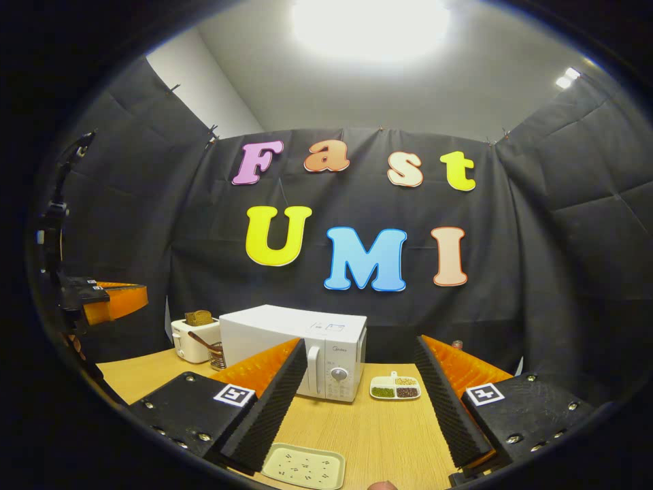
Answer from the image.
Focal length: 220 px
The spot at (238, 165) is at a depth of 1167 mm.
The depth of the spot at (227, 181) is 1147 mm.
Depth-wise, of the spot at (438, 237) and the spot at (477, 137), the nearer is the spot at (438, 237).
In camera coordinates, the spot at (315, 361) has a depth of 443 mm.
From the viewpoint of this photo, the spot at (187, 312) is 961 mm away.
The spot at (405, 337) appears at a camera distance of 816 mm.
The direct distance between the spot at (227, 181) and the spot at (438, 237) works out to 1197 mm.
